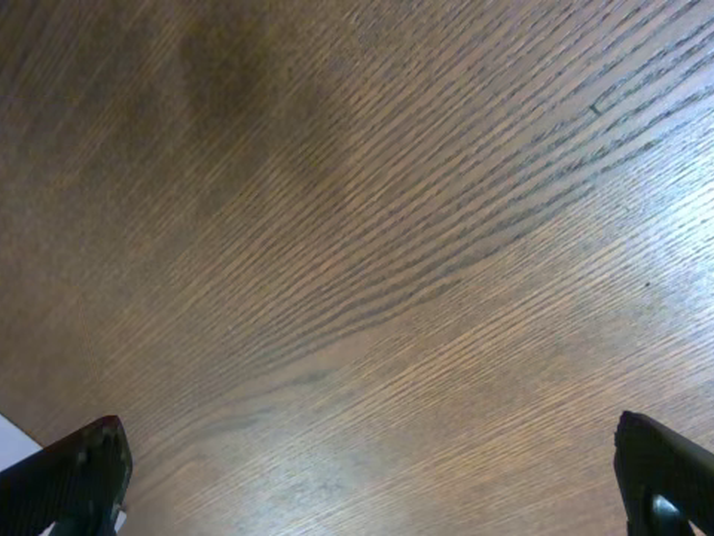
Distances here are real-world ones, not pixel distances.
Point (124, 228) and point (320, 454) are 6 inches apart.
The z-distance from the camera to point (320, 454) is 10 inches.
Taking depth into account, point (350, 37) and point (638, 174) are 4 inches apart.
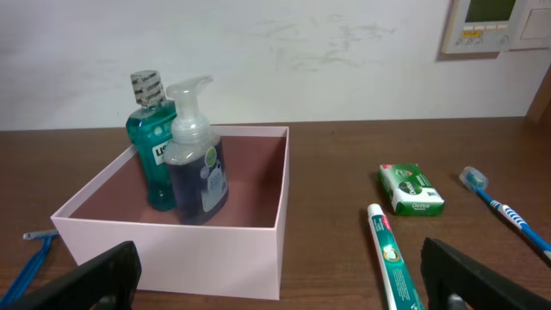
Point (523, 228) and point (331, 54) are 16 inches apart.
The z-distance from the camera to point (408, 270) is 11 inches.
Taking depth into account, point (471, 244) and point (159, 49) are 24 inches apart.
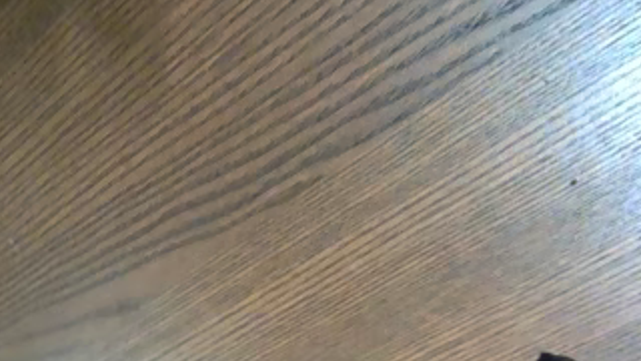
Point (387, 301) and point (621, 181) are 3 inches apart.
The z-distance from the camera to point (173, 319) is 9 inches.
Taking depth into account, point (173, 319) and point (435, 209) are 4 inches apart.
